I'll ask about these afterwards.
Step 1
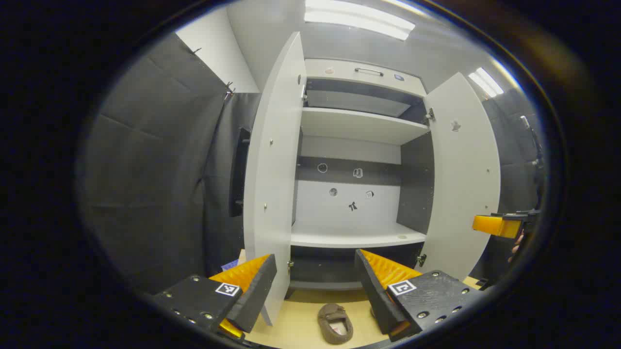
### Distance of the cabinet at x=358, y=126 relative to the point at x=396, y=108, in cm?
29.1 centimeters

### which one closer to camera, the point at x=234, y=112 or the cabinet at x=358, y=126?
the cabinet at x=358, y=126

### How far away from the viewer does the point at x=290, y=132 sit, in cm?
32.0 centimeters

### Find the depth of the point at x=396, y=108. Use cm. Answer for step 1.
59.1 centimeters

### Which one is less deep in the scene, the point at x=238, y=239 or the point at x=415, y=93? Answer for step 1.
the point at x=415, y=93

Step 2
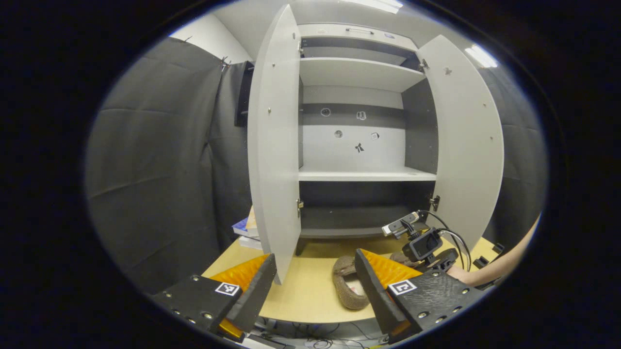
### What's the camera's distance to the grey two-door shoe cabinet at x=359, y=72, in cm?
44.4 centimeters

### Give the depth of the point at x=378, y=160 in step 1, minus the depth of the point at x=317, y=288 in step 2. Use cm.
29.9 centimeters

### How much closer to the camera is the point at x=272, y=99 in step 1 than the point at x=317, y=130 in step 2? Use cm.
44.1 centimeters

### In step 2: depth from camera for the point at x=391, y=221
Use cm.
52.8 centimeters

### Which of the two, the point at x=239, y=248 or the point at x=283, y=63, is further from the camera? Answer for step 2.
the point at x=239, y=248

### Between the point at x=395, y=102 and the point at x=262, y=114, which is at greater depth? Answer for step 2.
the point at x=395, y=102

